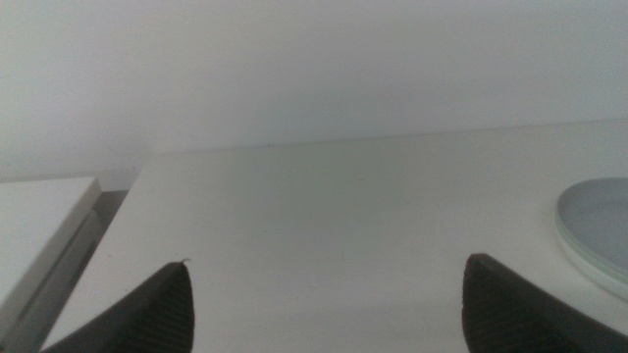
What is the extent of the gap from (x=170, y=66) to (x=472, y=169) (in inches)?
16.56

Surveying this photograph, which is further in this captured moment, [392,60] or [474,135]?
[474,135]

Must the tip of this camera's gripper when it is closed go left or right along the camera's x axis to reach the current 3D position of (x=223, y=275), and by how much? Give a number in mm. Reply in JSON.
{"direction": "left", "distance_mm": 89}

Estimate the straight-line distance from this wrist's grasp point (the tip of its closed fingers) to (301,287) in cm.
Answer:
28.9

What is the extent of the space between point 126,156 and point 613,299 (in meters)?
0.615

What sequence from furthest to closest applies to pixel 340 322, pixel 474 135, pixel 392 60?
pixel 474 135 → pixel 392 60 → pixel 340 322

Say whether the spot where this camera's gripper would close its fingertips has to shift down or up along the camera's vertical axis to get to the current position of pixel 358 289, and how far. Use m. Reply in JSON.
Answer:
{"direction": "down", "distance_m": 0.069}

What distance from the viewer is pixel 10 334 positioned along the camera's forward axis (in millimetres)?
398

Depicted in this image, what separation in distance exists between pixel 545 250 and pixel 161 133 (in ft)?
1.671

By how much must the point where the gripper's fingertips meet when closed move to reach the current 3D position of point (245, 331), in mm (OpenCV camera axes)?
(-59, 95, 241)

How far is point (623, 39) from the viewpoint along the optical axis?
62.3 cm

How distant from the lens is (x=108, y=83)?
0.603 m

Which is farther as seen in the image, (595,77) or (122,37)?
(595,77)

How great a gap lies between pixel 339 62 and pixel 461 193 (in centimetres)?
24.1

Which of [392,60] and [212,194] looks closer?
[212,194]

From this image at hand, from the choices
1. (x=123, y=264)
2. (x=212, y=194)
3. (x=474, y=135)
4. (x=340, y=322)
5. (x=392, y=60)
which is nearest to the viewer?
(x=340, y=322)

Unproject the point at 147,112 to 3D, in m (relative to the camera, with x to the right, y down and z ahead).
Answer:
(-0.233, -0.090, 0.627)

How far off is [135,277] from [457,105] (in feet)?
1.605

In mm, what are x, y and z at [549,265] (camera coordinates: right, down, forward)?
(216, 81, 408)

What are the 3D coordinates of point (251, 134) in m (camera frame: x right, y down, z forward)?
(-0.091, -0.062, 0.656)

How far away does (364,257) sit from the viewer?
0.431 m

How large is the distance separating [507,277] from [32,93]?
67.0 centimetres

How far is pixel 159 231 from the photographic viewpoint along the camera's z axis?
1.612ft

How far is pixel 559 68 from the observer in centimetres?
63.9

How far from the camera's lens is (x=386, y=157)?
620mm

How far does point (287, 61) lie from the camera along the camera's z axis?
23.80 inches

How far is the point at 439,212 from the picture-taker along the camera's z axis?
493 millimetres
